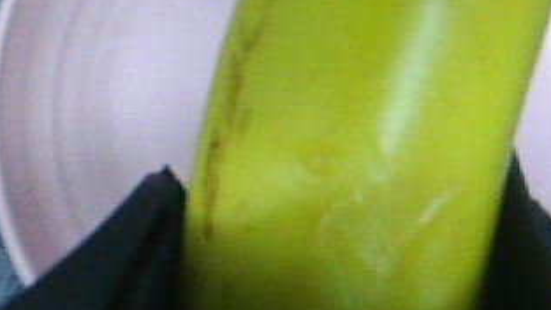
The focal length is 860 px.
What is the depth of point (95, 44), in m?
0.254
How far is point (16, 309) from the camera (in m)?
0.084
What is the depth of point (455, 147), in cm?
9.8
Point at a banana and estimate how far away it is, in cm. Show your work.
Location: (389, 22)
Edges: (225, 48), (516, 116)
Span in the image = sqrt((516 - 225)**2 + (116 - 48)**2) = 299 px
Physical span ~ 3.6 cm
Depth = focal length * physical span / span in the image = 860 * 3.6 / 299 = 10.4 cm
